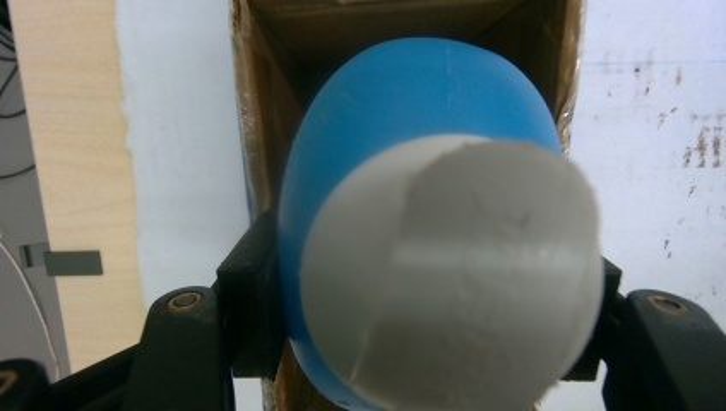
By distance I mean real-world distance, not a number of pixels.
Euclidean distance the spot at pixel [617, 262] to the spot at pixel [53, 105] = 0.440 m
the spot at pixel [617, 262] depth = 0.290 m
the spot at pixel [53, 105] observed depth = 0.266 m
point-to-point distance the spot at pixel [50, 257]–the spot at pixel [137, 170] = 0.109 m
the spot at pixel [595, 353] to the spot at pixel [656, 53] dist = 0.278 m
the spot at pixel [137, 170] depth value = 0.272 m
